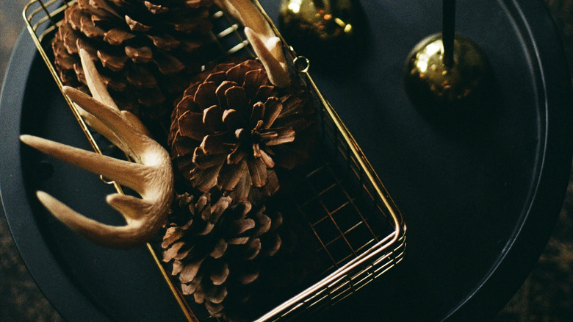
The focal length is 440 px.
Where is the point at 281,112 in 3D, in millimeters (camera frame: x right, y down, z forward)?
(-4, -41, 369)

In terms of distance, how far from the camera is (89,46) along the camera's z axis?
41cm

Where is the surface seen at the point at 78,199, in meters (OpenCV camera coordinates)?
(-0.24, 0.04, 0.50)

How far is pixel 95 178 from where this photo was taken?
1.65ft

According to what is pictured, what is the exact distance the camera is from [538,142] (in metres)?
0.46

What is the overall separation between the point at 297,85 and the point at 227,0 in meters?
0.10

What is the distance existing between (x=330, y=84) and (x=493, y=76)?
0.56 ft

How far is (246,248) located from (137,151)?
13 centimetres

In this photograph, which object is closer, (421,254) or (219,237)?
(219,237)

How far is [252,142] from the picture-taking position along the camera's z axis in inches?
14.6

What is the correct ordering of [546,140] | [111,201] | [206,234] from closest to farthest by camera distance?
1. [111,201]
2. [206,234]
3. [546,140]

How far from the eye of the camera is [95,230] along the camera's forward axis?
0.30 m

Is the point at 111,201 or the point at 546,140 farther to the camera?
the point at 546,140

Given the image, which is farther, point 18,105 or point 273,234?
point 18,105

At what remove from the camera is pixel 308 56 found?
499 mm

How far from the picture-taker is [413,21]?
1.66 feet

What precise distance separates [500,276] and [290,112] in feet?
0.89

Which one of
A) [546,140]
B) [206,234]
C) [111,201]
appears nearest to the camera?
[111,201]

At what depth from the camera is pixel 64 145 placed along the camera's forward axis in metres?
0.32

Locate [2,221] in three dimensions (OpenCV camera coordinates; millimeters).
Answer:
(-513, 110, 794)

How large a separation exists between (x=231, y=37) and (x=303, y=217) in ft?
0.77

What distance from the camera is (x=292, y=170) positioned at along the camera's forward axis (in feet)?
1.30

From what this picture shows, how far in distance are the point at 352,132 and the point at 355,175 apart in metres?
0.05
